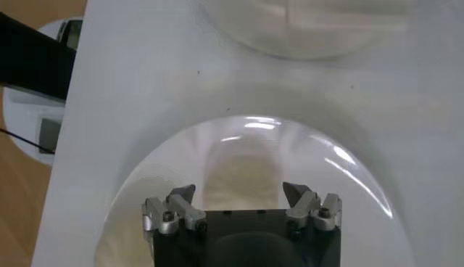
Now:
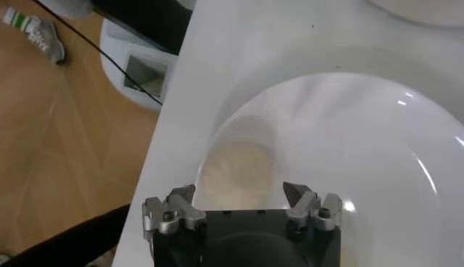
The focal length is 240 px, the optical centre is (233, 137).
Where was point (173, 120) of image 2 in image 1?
[64, 199]
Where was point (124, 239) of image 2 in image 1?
out of view
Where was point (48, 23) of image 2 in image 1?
out of view
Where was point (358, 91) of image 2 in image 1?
[249, 132]
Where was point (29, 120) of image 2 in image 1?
out of view
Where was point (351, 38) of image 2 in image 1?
[236, 80]
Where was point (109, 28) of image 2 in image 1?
[12, 95]
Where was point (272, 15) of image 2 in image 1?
[156, 69]
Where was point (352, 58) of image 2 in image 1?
[240, 99]
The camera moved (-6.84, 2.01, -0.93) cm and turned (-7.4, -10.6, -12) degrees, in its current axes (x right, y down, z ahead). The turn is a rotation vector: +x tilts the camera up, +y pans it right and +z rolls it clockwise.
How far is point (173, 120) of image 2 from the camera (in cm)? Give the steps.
In image 1: (64, 199)
Lens distortion: small
Without the rotation = (64, 199) rotated by (7.4, 10.6, 12) degrees = (120, 135)
Disparity in x = 120 - 173 = -53 px
Pixels from centre = 120 - 233 = -113 px
Depth = (focal length * move right - pixels from centre * move ahead) / disparity = (240 * (-6.84) - (-113) * (-0.93)) / (-53) = (-1641.6 - 105.09) / (-53) = -1746.69 / (-53) = 33.0 cm
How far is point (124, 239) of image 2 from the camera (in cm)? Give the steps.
In image 1: out of view, so can't triangulate
Estimated depth ≈ 31.7 cm
